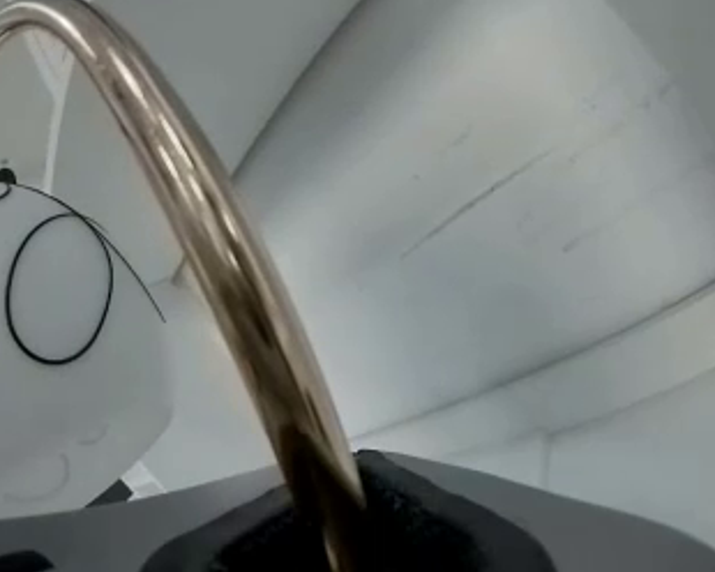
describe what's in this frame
A shiny bronze-coloured curved tube crosses the view in front of scuffed white surfaces, with a looped thin black cable at left and dark grey and black parts along the bottom.

Work out how much farther the spot at pixel 605,473 lies from the camera than the spot at pixel 580,42 does. I need it in m. Format: JSON
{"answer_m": 0.041}

Give the depth of the point at 190,213 relative to the camera. I need it in m. Format: JSON
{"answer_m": 0.066}

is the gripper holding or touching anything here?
can't tell for sure, no clear grasp visible

How far into the scene is the spot at pixel 414,330, counting from the camera (m)? Format: JSON
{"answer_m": 0.426}

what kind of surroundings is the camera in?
It's surrounded by smooth white and pale grey surfaces, some with scuff marks.

